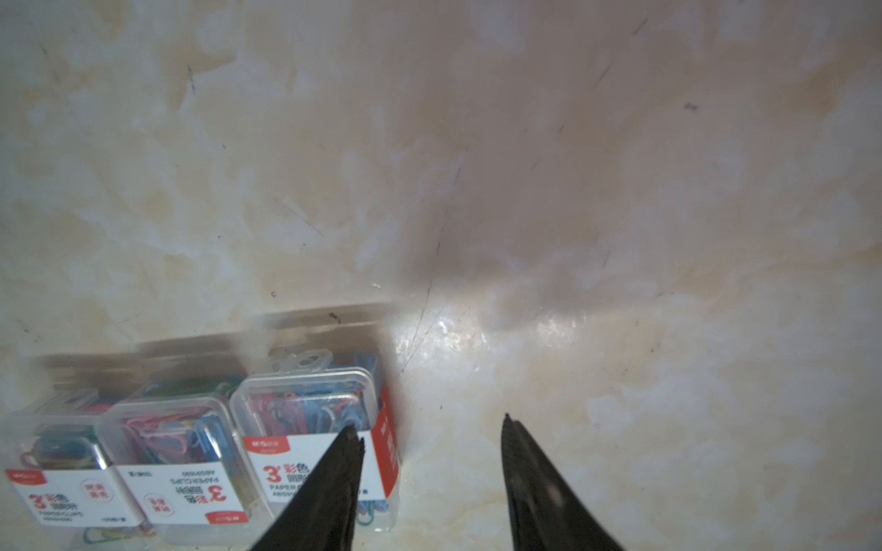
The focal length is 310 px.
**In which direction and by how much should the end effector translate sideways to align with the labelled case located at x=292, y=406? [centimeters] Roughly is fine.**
left by 5

